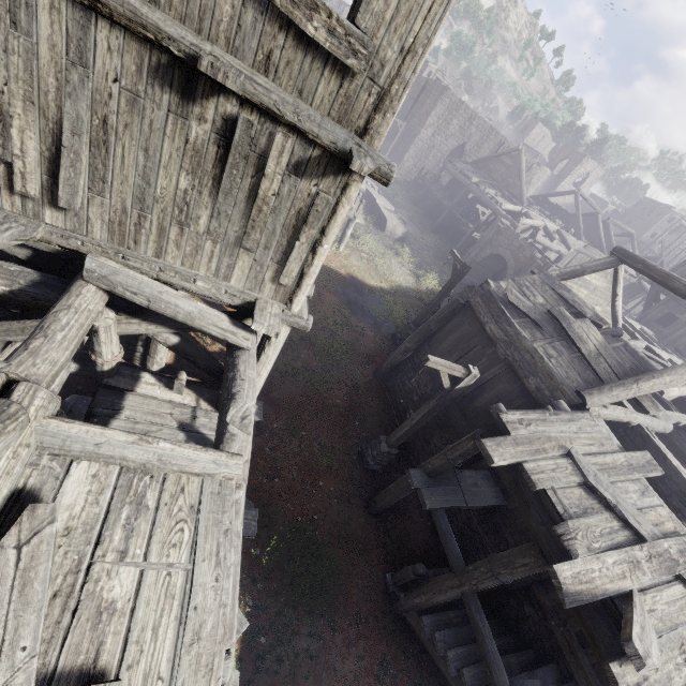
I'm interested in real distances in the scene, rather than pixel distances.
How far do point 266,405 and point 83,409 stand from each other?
509 cm

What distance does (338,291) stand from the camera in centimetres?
1655

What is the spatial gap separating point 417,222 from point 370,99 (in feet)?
95.2

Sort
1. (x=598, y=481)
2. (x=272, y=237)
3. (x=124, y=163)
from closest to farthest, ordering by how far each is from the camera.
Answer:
1. (x=124, y=163)
2. (x=272, y=237)
3. (x=598, y=481)

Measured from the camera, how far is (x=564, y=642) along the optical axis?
7082 mm

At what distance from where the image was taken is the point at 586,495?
19.5ft

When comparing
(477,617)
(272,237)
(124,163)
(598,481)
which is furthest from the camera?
(477,617)

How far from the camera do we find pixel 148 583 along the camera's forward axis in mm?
3084

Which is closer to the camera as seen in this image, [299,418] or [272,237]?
[272,237]

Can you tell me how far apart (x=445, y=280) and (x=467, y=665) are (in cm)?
2181

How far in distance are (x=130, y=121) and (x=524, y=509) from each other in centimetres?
837

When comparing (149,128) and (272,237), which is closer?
(149,128)

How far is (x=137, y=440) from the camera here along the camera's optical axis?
3.63m

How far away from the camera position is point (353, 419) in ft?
39.0

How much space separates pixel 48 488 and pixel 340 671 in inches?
284

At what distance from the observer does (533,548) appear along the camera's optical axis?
6.00 meters

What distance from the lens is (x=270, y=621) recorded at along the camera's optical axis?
705 cm

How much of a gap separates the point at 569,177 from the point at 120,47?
7154cm

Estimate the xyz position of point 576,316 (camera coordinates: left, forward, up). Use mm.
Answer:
(-6765, 9953, 762)

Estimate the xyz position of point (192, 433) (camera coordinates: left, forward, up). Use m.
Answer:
(3.08, 7.00, -1.85)

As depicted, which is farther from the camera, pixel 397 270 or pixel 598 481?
pixel 397 270

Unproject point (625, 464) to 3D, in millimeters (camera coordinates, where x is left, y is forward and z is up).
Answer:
(-5516, 6699, -2376)

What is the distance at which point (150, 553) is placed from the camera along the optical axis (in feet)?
10.6
